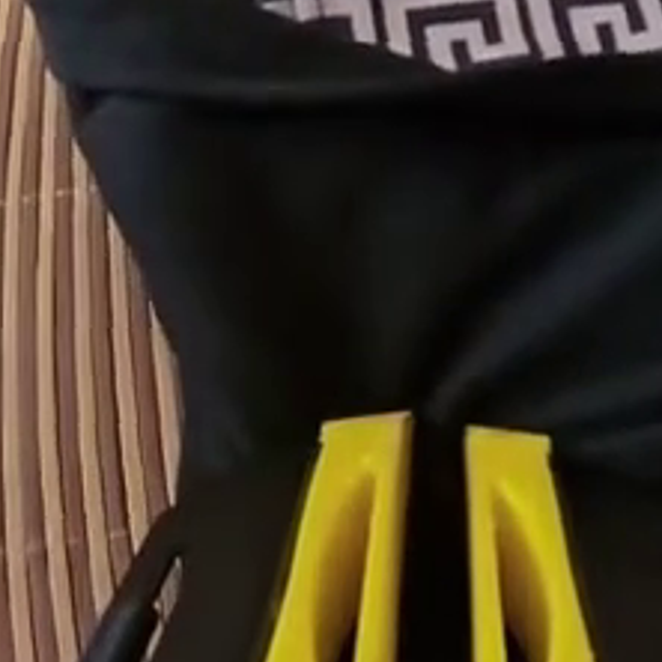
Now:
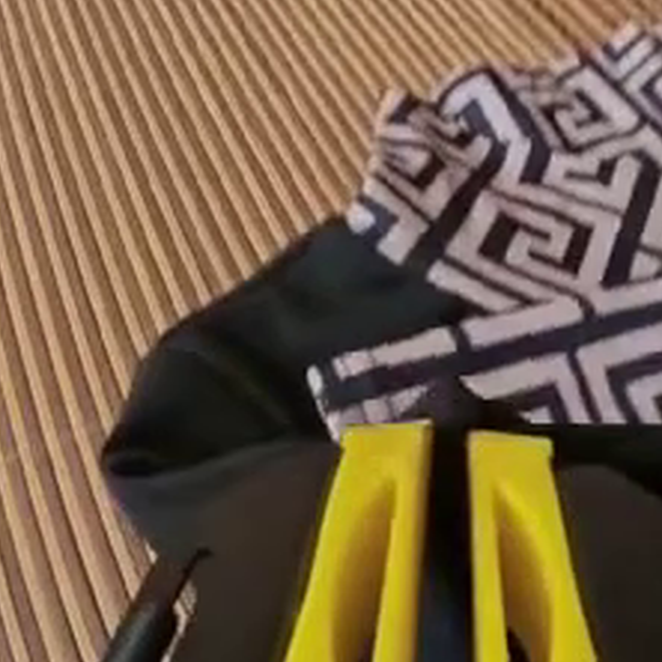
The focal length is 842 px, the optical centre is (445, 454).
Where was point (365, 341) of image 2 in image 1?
out of view
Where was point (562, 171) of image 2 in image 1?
out of view
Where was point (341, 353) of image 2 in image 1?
out of view
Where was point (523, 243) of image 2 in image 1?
out of view
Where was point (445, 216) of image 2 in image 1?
out of view
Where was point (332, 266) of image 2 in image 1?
out of view
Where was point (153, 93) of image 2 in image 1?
out of view
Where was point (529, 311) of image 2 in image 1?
out of view
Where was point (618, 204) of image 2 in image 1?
out of view
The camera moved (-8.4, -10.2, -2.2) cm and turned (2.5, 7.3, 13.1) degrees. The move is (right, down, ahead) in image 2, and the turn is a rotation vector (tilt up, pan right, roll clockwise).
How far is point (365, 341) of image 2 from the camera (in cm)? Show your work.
In image 1: out of view, so can't triangulate
Depth by eye ~ 26.2 cm
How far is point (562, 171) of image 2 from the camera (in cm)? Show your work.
In image 1: out of view, so can't triangulate
Depth by eye ~ 30.5 cm
